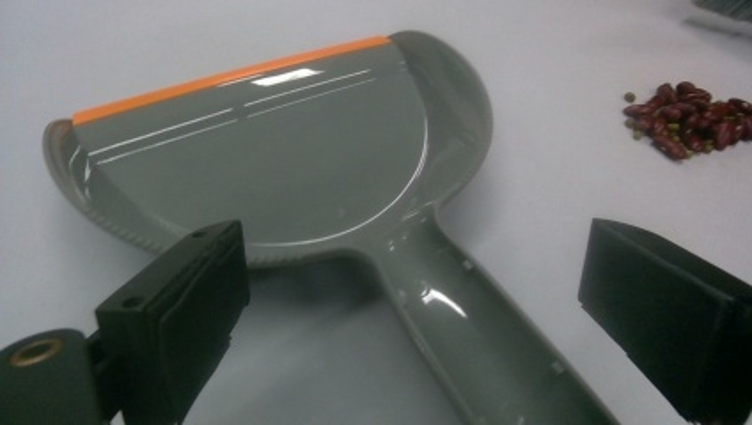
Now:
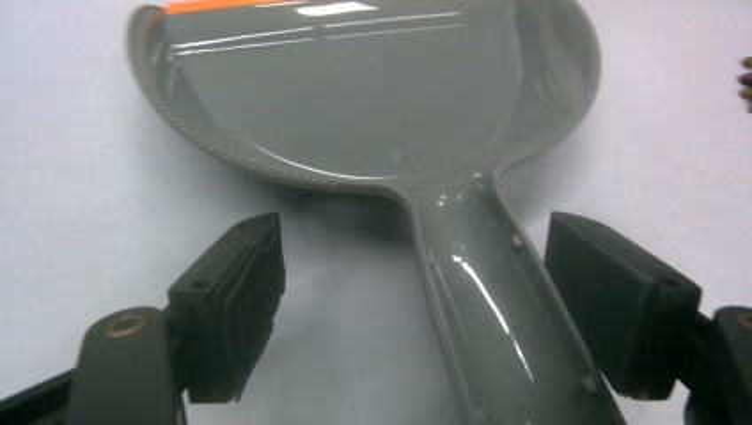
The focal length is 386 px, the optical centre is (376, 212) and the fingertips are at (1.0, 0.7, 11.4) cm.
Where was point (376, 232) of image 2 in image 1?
[335, 297]
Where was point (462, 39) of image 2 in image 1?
[369, 96]
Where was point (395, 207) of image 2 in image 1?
[352, 266]
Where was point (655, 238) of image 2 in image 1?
[568, 257]
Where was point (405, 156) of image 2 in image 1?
[347, 211]
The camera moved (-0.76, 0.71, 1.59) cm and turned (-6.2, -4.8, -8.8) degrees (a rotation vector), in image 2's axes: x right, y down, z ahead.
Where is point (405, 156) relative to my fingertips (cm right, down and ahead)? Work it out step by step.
Match in image 1: (347, 211)
Lens distortion: small
Without the rotation = (347, 211) rotated by (6.2, 4.8, 8.8) degrees = (383, 167)
Parallax in x = 383 - 405 = -22 px
Pixels from centre = 383 - 376 = 7 px
Depth = (focal length × move right - pixels from centre × move ahead) / parallax = (386 × (-0.76) - 7 × 1.59) / (-22) = (-293.36 - 11.13) / (-22) = -304.49 / (-22) = 13.8 cm
Right of the camera = (x - centre x) × depth / focal length = (405 - 376) × 13.8 / 386 = 1.0 cm
Down from the camera = (y - centre y) × depth / focal length = (156 - 212) × 13.8 / 386 = -2.0 cm
From the fingertips = (right, down, depth) - fingertips = (1.0, -2.0, 13.8) - (1.0, 0.7, 11.4) = (0.0, -2.7, 2.4) cm
If I closed now, would that point be between the fingertips? no
